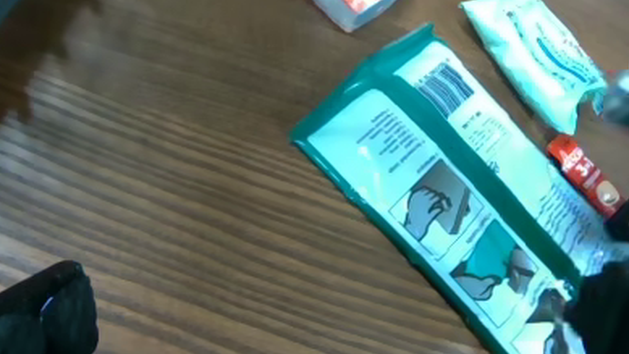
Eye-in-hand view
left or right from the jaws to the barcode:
Right.
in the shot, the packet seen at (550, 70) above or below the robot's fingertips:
Above.
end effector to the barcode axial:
9.7 in.
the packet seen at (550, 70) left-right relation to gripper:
Right.
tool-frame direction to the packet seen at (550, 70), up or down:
Down.
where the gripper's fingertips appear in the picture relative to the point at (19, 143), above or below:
Below.
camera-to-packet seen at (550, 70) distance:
15.2 in.
